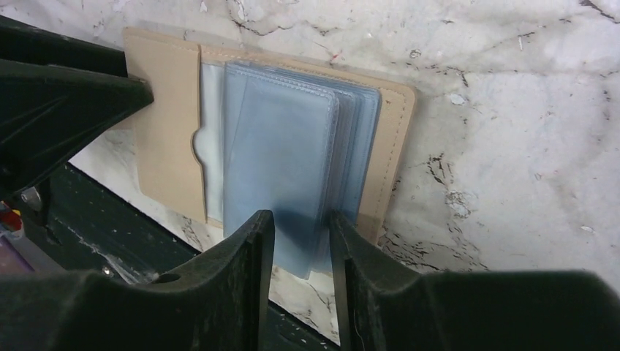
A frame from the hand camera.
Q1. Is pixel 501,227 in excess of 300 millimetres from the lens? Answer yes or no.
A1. No

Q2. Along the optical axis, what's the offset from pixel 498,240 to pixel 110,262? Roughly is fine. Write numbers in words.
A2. One hundred forty-two millimetres

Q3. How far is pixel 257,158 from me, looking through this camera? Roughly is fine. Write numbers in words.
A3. One hundred forty-eight millimetres

